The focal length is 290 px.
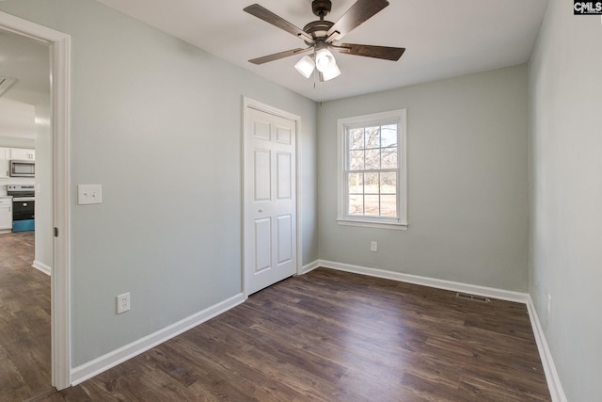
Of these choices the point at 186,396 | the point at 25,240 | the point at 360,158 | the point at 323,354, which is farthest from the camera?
the point at 25,240

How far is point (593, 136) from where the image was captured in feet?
3.78

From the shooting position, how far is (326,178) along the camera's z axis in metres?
4.22

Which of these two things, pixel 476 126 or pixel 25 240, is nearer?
pixel 476 126

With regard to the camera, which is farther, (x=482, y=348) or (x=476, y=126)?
(x=476, y=126)

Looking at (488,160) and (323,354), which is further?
(488,160)

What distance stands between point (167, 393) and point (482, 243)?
10.5 ft

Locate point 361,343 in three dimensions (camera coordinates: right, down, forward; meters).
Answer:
(0.47, 1.11, 2.24)

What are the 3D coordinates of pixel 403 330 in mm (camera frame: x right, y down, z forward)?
(865, 1090, 2418)

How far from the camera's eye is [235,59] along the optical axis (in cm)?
280

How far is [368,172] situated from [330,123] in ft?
2.98

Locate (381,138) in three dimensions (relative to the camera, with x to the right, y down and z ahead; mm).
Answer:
(1070, -826, 3832)

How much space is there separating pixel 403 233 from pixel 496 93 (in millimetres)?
1815

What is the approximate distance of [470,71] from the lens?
10.1 feet

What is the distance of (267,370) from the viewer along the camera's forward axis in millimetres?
1926

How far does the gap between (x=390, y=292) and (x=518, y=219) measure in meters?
1.51

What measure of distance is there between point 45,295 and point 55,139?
2.50 meters

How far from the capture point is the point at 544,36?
6.82 ft

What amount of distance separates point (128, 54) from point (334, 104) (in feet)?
8.82

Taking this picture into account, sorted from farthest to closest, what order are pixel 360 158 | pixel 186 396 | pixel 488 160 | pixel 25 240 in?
pixel 25 240
pixel 360 158
pixel 488 160
pixel 186 396

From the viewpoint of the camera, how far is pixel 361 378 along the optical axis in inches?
72.0

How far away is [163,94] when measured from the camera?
7.53ft

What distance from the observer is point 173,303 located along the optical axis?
2.39 metres
